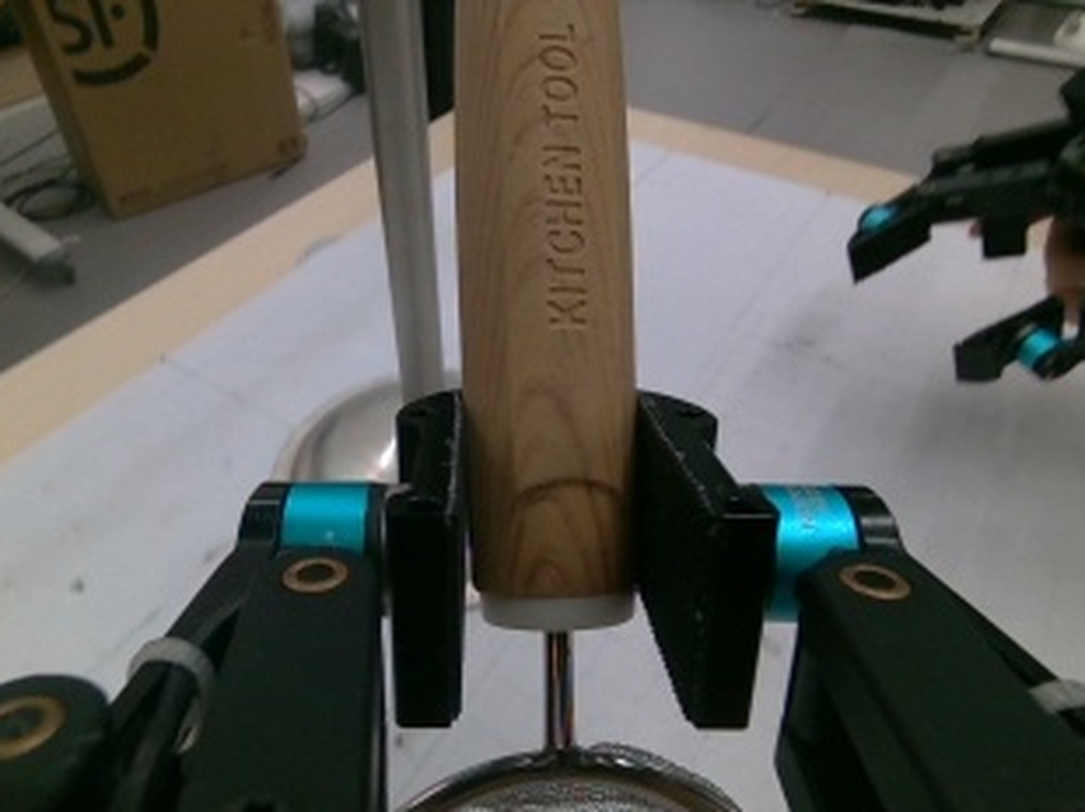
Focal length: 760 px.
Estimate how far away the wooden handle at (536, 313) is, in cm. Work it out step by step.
Physical size ≈ 2.0 cm
Opposite edges: (463, 316), (631, 311)
Size in pixels = √((631 − 463)² + (316 − 311)²) = 168 px
Distance from the camera = focal length × physical size ÷ size in pixels = 760 × 2.0 ÷ 168 = 9.0 cm
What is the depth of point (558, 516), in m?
0.091
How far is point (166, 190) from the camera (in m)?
1.807
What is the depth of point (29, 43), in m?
1.549
